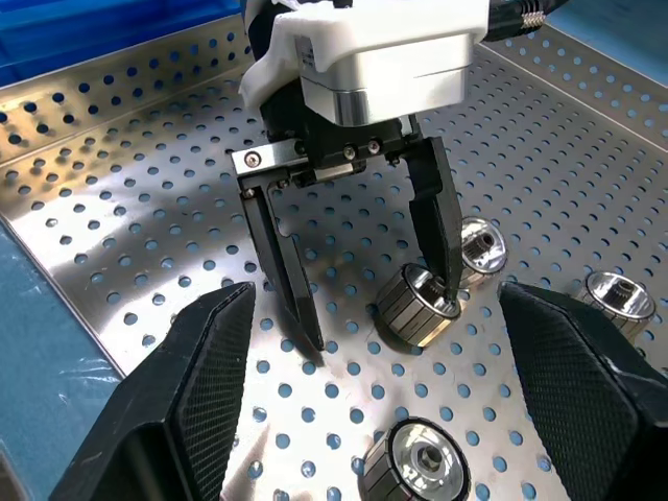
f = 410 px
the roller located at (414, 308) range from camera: 0.185 m
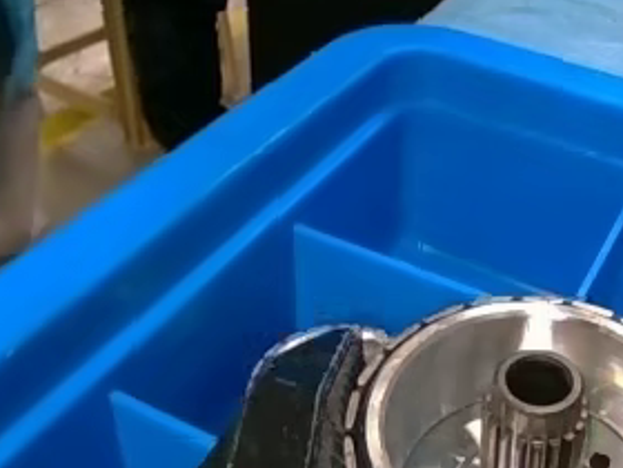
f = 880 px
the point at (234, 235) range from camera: 0.158 m
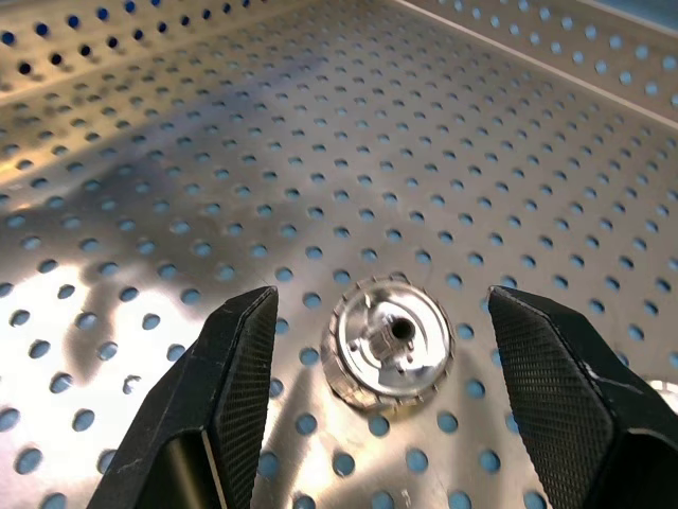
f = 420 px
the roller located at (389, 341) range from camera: 0.110 m
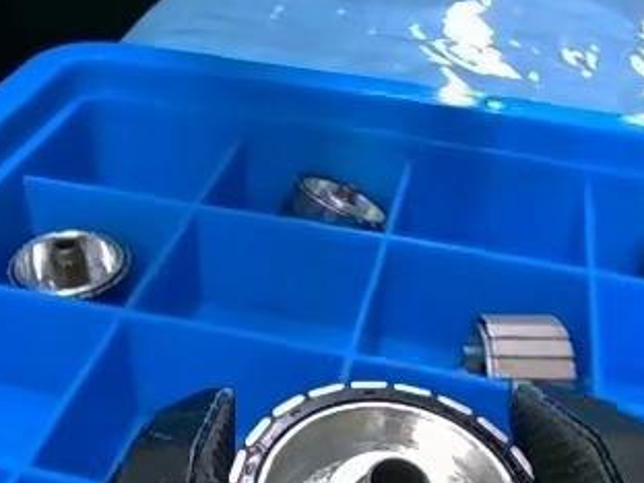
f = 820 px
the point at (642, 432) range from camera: 0.080 m
